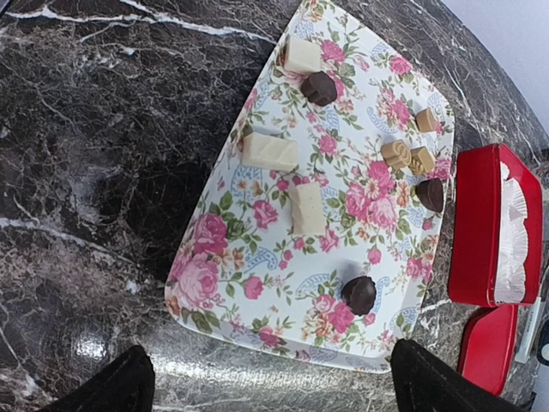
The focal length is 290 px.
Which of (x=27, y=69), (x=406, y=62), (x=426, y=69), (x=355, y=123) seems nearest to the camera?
(x=27, y=69)

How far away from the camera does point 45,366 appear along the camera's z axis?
136mm

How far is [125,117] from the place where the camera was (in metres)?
0.173

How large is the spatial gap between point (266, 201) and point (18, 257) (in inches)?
6.80

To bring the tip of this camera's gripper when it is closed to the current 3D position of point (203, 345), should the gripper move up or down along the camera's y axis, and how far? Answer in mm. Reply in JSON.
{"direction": "down", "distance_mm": 38}

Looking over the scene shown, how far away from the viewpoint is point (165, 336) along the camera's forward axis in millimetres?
170

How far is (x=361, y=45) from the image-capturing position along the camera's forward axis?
253mm

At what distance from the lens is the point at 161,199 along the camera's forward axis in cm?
17.8

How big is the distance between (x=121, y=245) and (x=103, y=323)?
5.2 centimetres

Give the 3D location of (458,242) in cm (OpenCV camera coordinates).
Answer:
(21.1, 3.9, 27.6)

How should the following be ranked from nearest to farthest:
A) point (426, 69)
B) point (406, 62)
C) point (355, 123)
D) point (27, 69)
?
1. point (27, 69)
2. point (355, 123)
3. point (406, 62)
4. point (426, 69)

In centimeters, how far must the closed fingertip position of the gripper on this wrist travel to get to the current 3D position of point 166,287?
8.9

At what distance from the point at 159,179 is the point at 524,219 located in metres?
0.485

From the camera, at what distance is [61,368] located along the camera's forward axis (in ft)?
0.461

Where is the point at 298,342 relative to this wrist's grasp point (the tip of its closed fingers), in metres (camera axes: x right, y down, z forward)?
(0.021, 0.046, 0.109)

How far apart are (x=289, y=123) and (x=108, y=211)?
14.0 cm

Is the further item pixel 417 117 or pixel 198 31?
pixel 417 117

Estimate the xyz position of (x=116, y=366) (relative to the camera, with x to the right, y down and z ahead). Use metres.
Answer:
(-0.046, 0.048, 0.072)

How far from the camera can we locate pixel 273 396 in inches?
7.60

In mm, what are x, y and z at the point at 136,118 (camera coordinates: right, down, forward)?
(-86, -58, 175)

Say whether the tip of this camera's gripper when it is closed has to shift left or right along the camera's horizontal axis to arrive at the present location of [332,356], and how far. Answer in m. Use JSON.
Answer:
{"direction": "right", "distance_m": 0.048}

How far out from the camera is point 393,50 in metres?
0.251

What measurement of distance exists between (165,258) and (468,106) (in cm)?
41.9

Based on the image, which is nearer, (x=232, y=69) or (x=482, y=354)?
(x=232, y=69)

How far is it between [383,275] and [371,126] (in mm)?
131

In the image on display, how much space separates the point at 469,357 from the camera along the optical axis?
0.958 feet
